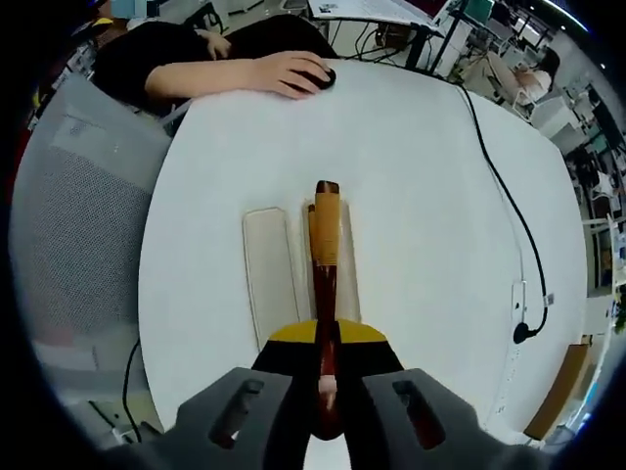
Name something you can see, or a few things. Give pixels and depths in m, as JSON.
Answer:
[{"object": "dark wooden utensil", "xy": [324, 257], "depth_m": 0.124}, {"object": "cutlery case", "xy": [270, 269], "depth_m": 0.214}]

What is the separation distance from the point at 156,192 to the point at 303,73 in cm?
29.2

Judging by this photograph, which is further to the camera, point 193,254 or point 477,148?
point 477,148

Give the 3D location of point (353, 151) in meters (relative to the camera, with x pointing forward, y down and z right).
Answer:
(0.258, -0.102, 0.039)

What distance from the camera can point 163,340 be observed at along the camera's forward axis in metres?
0.182

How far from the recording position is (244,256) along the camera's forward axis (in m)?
0.218

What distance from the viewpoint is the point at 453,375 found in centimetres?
18.3

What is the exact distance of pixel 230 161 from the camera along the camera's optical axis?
250 millimetres

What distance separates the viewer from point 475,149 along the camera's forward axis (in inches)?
10.94

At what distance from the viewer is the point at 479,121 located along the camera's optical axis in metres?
0.302

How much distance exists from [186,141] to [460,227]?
43.3cm

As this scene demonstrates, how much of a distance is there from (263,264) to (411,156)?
240mm

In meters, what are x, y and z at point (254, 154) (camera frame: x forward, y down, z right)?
(0.253, -0.099, -0.092)

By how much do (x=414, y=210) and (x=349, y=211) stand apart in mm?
83

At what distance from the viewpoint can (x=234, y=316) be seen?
199 mm

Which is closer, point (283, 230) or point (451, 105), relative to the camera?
point (283, 230)

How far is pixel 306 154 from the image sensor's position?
255mm

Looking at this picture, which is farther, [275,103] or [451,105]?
[451,105]
